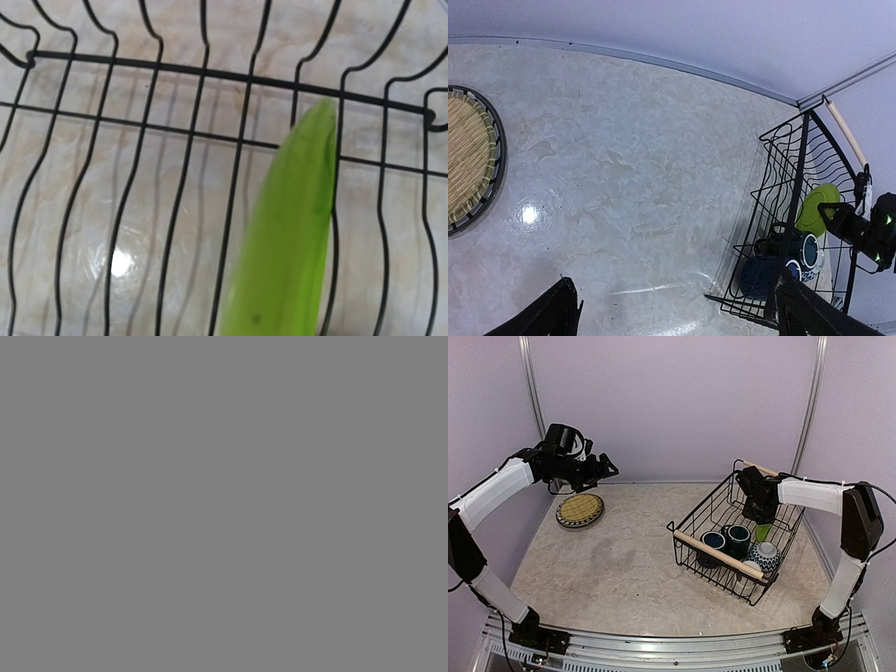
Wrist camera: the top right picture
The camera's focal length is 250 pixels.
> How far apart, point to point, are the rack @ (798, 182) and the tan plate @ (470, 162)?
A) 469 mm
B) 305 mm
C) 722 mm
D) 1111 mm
A
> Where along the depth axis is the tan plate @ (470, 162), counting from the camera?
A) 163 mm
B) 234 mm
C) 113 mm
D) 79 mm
B
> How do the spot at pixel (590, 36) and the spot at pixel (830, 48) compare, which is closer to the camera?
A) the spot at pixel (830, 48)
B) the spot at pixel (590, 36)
B
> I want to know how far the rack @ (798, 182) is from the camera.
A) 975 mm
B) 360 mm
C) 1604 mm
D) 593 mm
B
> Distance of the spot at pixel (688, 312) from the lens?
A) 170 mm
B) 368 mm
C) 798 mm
B
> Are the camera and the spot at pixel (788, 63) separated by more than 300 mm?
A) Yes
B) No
A
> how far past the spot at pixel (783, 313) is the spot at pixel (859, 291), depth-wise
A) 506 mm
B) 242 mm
A
